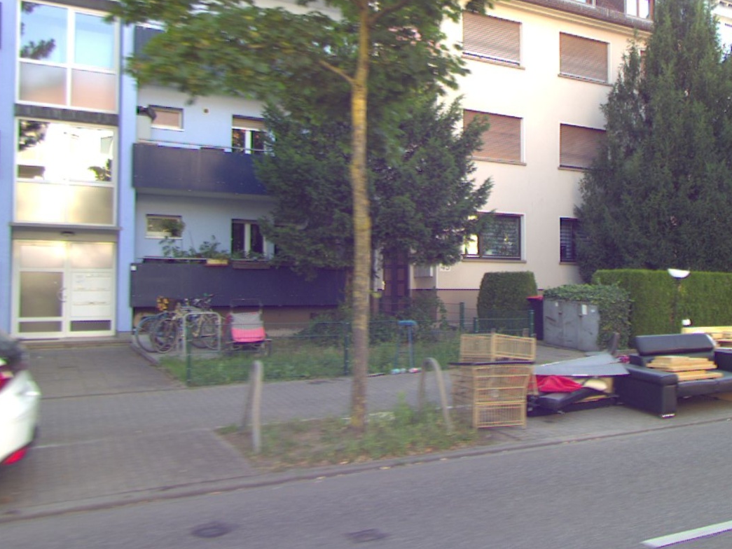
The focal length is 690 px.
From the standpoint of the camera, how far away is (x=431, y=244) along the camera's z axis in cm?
1415

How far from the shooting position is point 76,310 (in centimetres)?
1750

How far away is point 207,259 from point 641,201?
11.7m

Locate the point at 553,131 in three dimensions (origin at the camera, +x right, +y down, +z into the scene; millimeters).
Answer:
(6206, -4556, 22277)

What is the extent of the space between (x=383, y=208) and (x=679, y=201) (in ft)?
30.8

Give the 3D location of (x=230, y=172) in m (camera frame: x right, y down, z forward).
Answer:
(-3.41, -2.50, 17.84)

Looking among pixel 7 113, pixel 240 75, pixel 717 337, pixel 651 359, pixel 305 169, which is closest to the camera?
pixel 240 75

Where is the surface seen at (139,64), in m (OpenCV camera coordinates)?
(-1.84, -1.66, 5.81)

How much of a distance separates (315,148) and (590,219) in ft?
34.2

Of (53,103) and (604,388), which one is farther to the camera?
(53,103)

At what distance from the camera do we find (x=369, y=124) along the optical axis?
27.5 ft

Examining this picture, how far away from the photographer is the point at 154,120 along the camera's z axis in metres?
18.5

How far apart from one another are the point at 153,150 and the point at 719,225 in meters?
14.7

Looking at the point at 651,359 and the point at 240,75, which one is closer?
the point at 240,75

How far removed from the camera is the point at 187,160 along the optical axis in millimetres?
17483

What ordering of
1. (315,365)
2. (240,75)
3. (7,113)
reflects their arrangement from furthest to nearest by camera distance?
(7,113), (315,365), (240,75)

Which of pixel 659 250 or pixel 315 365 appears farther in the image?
pixel 659 250

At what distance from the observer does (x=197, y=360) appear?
12423 mm

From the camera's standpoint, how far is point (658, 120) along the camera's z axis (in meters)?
18.8

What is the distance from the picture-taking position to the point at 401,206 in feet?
43.4

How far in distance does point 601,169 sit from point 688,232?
4.39 metres

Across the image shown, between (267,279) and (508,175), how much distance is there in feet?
27.4

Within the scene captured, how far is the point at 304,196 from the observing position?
46.6 feet
